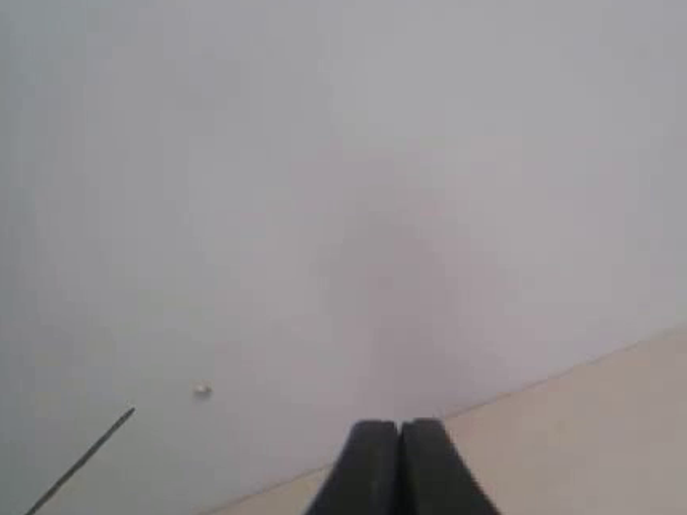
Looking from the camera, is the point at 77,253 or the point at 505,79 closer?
the point at 505,79

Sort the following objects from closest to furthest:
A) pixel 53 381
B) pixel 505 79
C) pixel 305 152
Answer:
pixel 505 79 < pixel 305 152 < pixel 53 381

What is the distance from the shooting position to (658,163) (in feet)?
2.042

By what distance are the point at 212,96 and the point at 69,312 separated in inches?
9.97

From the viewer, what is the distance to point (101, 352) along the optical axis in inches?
30.06

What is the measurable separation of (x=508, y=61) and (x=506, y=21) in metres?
0.030

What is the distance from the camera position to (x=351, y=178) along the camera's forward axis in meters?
0.663

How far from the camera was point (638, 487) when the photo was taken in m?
0.496

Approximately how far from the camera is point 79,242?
72.3 centimetres

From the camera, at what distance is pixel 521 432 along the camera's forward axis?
63.3cm

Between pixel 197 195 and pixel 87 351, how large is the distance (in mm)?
198

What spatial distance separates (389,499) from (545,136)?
0.570 metres

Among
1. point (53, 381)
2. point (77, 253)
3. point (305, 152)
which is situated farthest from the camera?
point (53, 381)

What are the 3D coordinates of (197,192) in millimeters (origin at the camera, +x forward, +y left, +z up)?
(688, 125, 56)

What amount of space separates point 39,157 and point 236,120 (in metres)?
0.177

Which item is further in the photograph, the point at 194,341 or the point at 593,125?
the point at 194,341

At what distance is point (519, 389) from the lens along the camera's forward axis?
703 millimetres

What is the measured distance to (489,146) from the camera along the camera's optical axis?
63.6 centimetres

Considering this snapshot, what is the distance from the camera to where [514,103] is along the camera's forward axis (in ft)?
2.036

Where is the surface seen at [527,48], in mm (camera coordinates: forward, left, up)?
(603, -142, 161)

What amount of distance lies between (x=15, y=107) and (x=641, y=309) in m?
0.557

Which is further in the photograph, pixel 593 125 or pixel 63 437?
pixel 63 437

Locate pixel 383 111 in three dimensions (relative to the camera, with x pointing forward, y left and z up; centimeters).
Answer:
(63.7, -3.2, 11.9)
